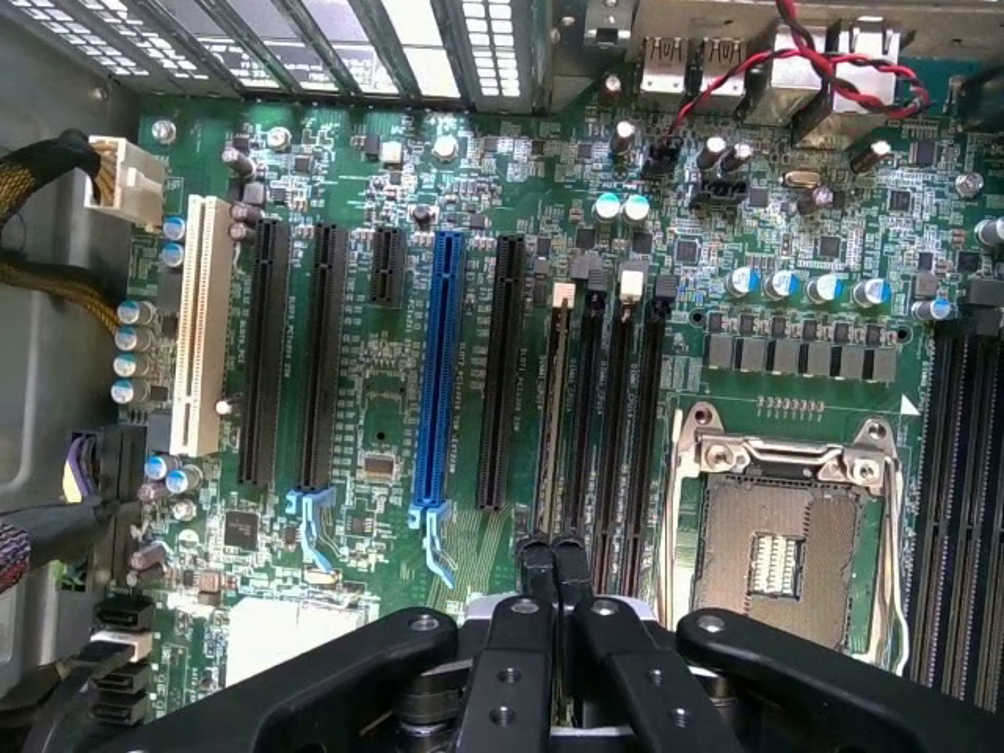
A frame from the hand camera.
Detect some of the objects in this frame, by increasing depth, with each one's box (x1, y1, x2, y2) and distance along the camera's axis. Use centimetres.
black PCIe slot: [537, 286, 574, 533]; 19.3 cm
silver capacitor: [974, 216, 1004, 248]; 19.4 cm
white power connector: [83, 135, 166, 232]; 19.7 cm
green motherboard: [140, 61, 1004, 715]; 19.7 cm
white PCI slot: [169, 195, 234, 457]; 19.9 cm
black PCIe slot: [477, 235, 526, 511]; 20.0 cm
blue PCIe slot: [408, 232, 464, 588]; 20.1 cm
black RAM slot: [370, 227, 405, 307]; 20.1 cm
black PCIe slot: [593, 301, 637, 593]; 20.1 cm
black PCIe slot: [620, 300, 668, 596]; 20.2 cm
black PCIe slot: [562, 281, 606, 533]; 20.2 cm
silver capacitor: [221, 146, 256, 177]; 20.3 cm
black PCIe slot: [298, 224, 348, 488]; 20.4 cm
black PCIe slot: [238, 218, 290, 486]; 20.7 cm
silver capacitor: [116, 300, 157, 326]; 20.8 cm
silver capacitor: [115, 325, 154, 351]; 20.8 cm
silver capacitor: [113, 353, 152, 378]; 20.8 cm
silver capacitor: [165, 464, 202, 494]; 20.9 cm
silver capacitor: [129, 541, 169, 571]; 21.3 cm

